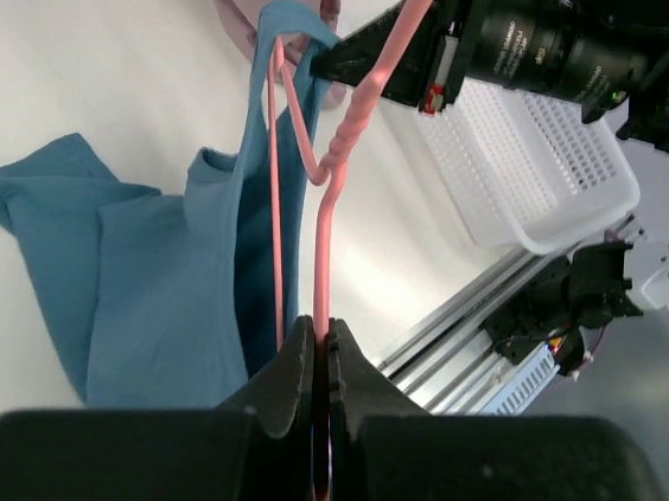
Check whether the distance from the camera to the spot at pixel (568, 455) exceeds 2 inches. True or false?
false
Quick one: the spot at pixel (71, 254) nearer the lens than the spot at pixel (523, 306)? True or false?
true
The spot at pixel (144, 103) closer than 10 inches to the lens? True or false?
false
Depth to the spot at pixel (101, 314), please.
roughly 16.2 inches
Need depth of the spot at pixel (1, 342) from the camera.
roughly 15.0 inches
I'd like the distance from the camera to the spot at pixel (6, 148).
roughly 16.8 inches
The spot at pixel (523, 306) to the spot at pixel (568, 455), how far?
roughly 24.5 inches
